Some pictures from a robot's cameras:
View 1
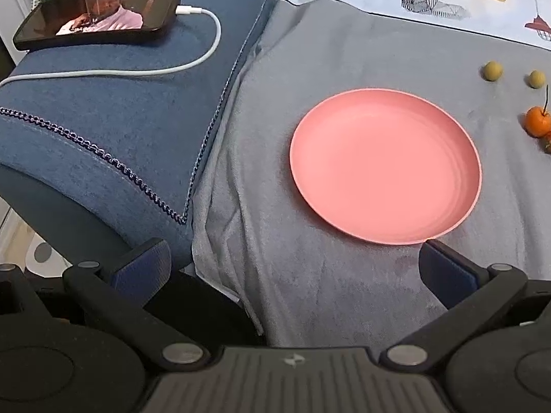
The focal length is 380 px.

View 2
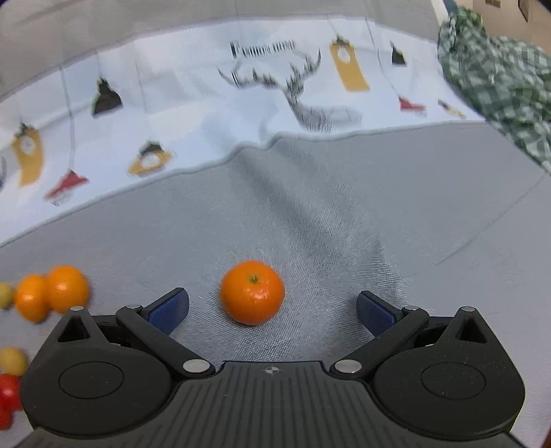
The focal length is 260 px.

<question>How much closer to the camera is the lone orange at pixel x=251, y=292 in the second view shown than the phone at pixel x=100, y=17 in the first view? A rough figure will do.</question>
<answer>6 inches.</answer>
